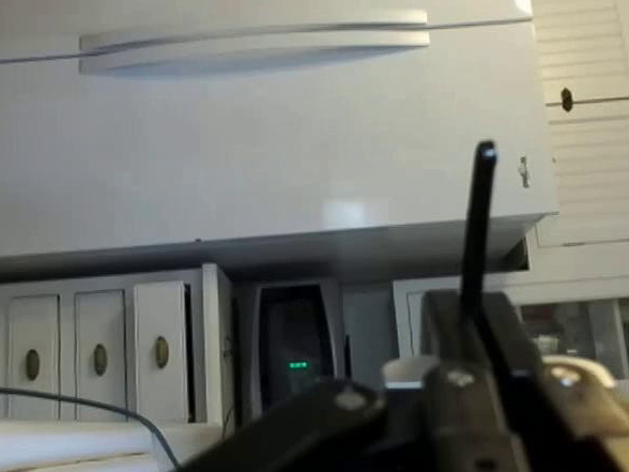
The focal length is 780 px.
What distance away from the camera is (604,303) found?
2313mm

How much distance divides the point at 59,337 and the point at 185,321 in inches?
12.96

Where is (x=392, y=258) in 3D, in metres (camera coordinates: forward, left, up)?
(2.211, -0.219, -0.064)

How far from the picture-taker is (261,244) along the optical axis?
1.991 m

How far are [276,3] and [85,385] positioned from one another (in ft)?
3.594

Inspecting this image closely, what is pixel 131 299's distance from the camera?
2.009 m

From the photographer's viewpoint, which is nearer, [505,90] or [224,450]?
[224,450]

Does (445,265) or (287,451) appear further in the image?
(445,265)

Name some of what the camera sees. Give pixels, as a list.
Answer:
- black scoop (480, 226)

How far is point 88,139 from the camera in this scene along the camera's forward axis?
2016mm

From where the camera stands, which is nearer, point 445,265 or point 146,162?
point 146,162

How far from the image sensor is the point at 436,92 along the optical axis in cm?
199.4

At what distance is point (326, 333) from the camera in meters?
2.185

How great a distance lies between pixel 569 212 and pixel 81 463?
69.67 inches

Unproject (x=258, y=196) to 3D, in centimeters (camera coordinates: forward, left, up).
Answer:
(195.8, 14.0, 9.8)

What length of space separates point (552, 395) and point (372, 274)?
2.218m

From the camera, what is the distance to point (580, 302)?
231.0 cm

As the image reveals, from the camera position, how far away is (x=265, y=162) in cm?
197.6
